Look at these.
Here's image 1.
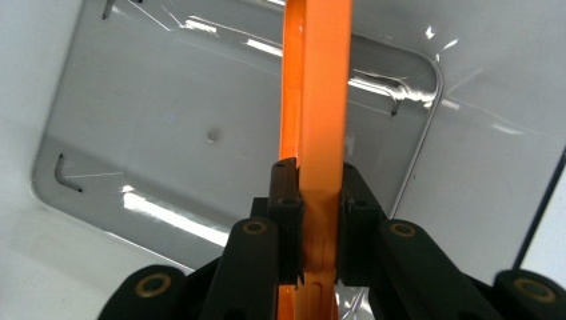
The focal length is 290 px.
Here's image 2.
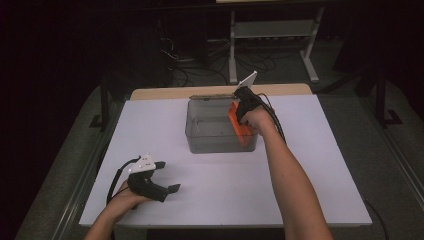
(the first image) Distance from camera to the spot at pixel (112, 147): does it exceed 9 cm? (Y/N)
Y
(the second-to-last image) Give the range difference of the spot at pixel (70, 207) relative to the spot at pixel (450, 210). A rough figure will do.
about 3 cm
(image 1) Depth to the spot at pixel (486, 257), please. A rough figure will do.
about 15 cm
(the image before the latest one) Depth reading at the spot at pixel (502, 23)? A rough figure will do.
about 15 cm
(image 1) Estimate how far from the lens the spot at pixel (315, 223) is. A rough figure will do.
about 8 cm
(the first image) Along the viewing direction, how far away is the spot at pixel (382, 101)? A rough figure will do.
about 16 cm
